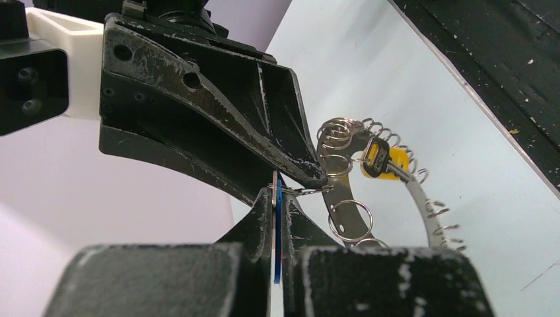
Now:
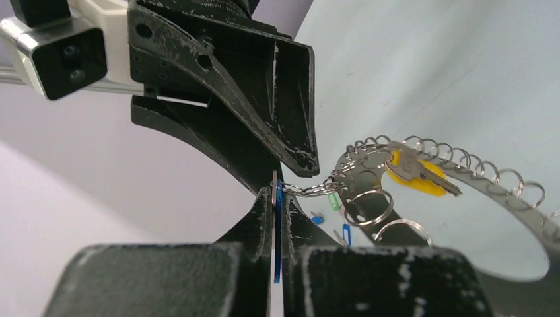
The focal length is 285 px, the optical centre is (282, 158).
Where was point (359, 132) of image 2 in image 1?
hidden
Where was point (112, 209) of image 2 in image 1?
[54, 235]
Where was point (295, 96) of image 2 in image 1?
moved
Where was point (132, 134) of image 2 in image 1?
[85, 159]
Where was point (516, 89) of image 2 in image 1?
[414, 134]
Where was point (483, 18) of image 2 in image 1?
[392, 74]
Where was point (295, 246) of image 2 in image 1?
on the gripper
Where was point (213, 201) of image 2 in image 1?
[165, 229]
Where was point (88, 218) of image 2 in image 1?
[24, 245]
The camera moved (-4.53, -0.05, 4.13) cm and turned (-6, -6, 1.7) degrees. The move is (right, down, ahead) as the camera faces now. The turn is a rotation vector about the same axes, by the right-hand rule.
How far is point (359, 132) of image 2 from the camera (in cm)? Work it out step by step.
Match in image 1: hidden, so can't triangulate
Depth by eye ≈ 54.6 cm
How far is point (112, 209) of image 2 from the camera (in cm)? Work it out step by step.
Match in image 1: (54, 235)
Lens distortion: small
Corrected for the turn = (54, 235) rotated by (6, 6, -1.7) degrees = (105, 205)
Parallax in x = 105 - 112 = -7 px, too small to triangulate
Depth by eye ≈ 67.8 cm
